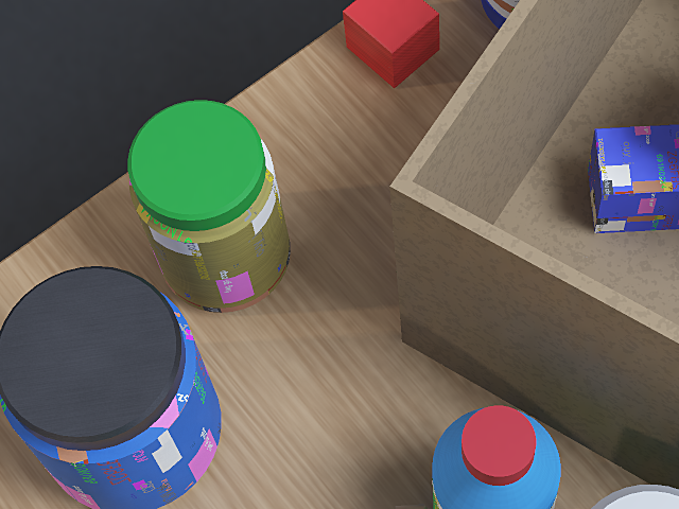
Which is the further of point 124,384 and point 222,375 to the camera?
point 222,375

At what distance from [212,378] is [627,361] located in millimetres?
232

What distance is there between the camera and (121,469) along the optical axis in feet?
2.21

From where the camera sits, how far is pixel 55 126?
134.1 centimetres

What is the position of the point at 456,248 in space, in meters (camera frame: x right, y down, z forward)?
(0.048, -0.002, 0.630)

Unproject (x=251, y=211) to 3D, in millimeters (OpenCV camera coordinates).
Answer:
(-40, -20, 705)

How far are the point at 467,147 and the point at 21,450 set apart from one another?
271 millimetres

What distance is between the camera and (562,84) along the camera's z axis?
0.77m

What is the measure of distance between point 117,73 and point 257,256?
0.64 metres

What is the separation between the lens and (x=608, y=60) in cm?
82.8

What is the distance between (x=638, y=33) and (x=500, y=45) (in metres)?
0.22

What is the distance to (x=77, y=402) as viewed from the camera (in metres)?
0.65

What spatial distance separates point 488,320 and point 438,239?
6.2cm

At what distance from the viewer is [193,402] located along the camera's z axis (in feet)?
2.24

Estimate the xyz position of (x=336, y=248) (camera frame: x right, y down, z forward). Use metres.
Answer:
(-0.001, -0.003, 0.795)

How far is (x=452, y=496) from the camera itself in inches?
25.36

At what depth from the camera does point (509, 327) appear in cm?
66.9

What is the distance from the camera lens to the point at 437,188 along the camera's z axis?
65.8 cm

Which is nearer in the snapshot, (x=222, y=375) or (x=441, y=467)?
(x=441, y=467)

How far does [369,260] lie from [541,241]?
0.09m
